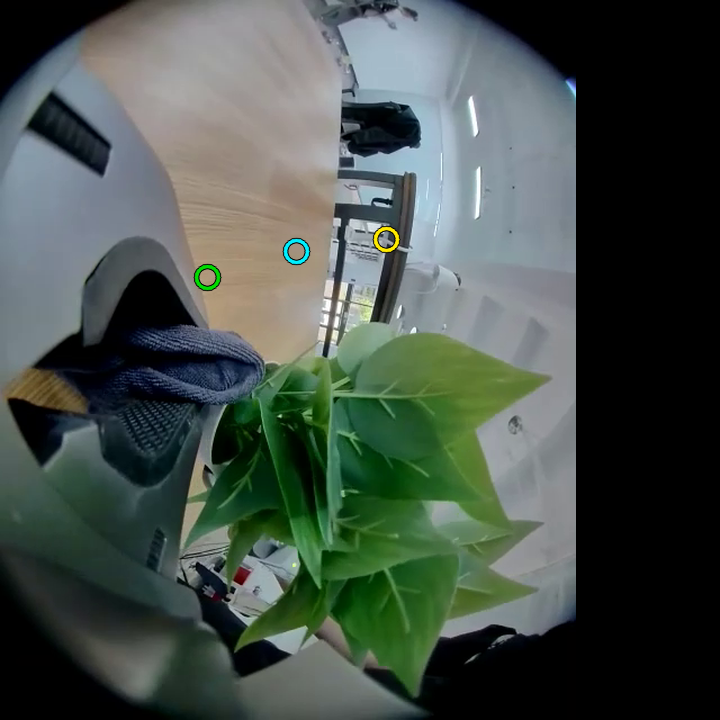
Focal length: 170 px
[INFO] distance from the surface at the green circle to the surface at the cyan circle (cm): 22
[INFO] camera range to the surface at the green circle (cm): 16
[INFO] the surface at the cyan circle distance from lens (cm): 31
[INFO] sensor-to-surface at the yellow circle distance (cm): 49
